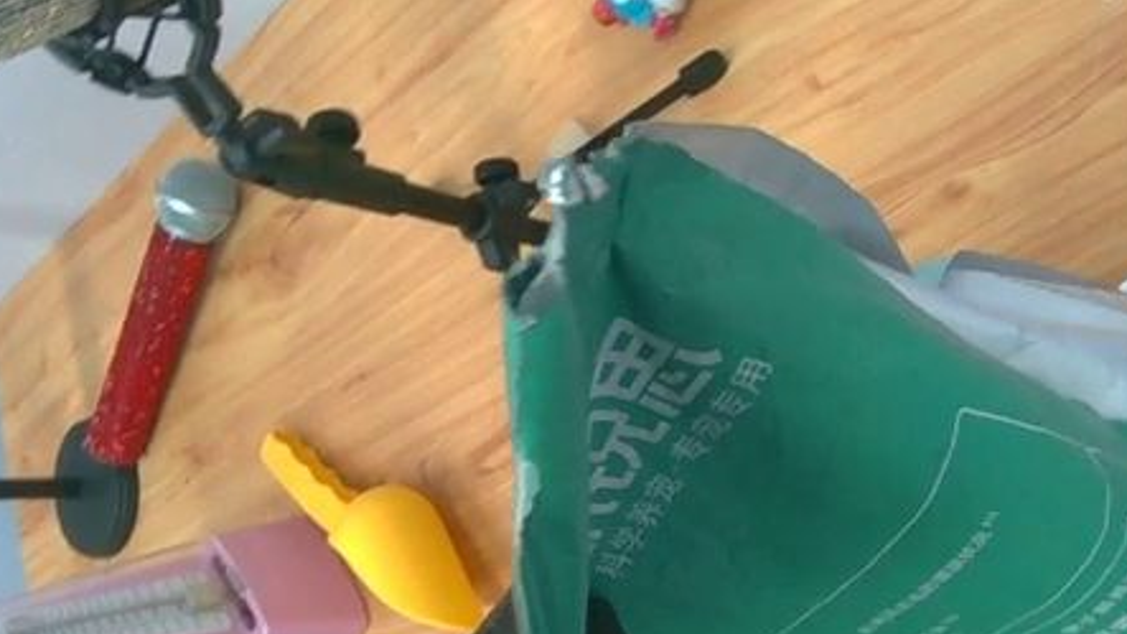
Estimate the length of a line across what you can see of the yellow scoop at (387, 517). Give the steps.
True size ≈ 5.2 cm
Edge pixels: (342, 555), (419, 492)
Size in the image = √((419 − 342)² + (555 − 492)²) = 99 px
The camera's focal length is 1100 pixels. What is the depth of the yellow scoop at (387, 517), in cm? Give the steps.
Depth = focal length × true size ÷ size in the image = 1100 × 5.2 ÷ 99 = 57.8 cm
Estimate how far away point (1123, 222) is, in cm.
39.2
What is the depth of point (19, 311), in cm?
94.4
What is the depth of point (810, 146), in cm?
47.0
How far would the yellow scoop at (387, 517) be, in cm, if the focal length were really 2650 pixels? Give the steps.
Depth = focal length × true size ÷ size in the image = 2650 × 5.2 ÷ 99 = 139.2 cm
